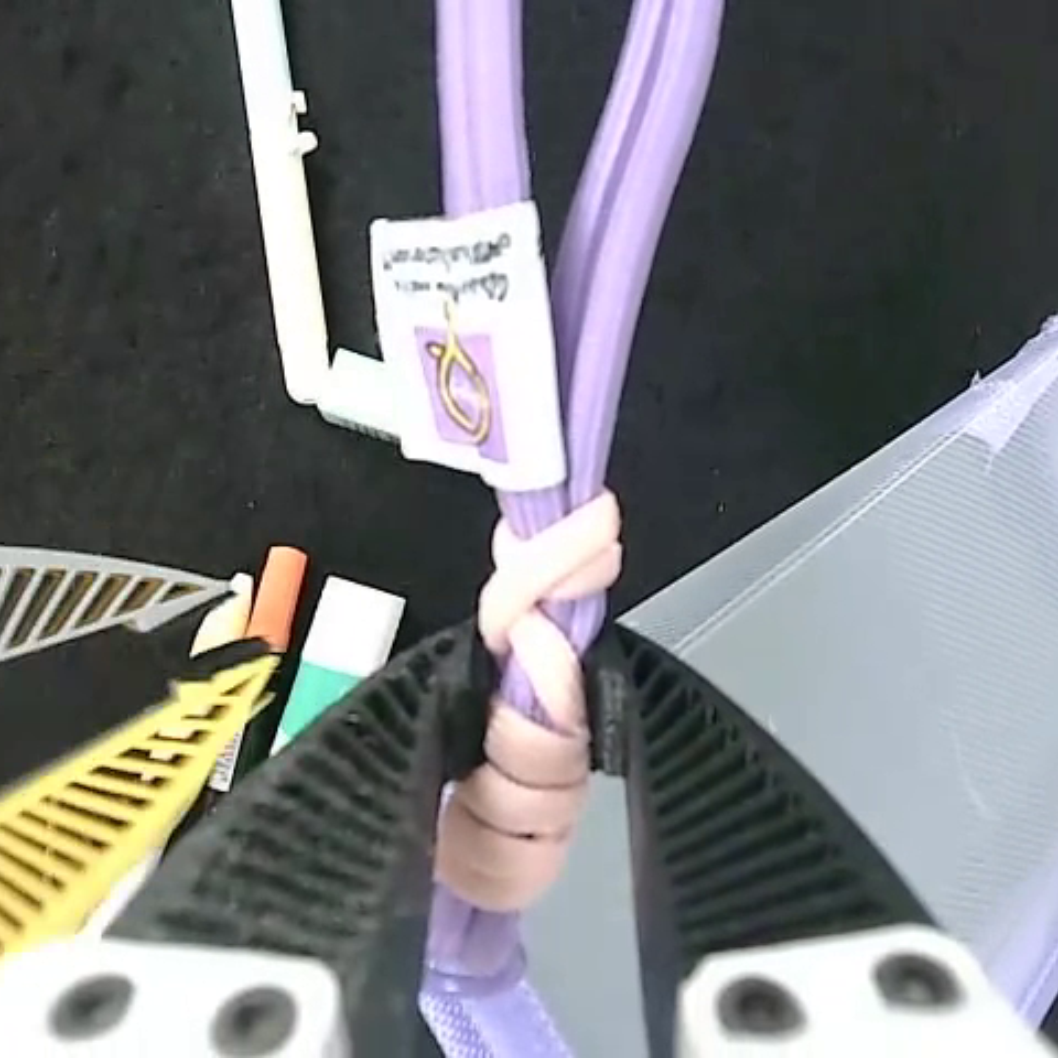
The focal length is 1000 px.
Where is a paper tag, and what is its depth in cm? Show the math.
Pixel: (459, 285)
Edge pixels: (451, 218), (483, 476)
Span in the image = sqrt((483 - 451)**2 + (476 - 218)**2) = 260 px
True span ~ 2.7 cm
Distance = focal length * true span / span in the image = 1000 * 2.7 / 260 = 10.4 cm
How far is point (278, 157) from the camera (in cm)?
26.0
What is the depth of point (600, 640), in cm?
12.6
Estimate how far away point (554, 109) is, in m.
0.274
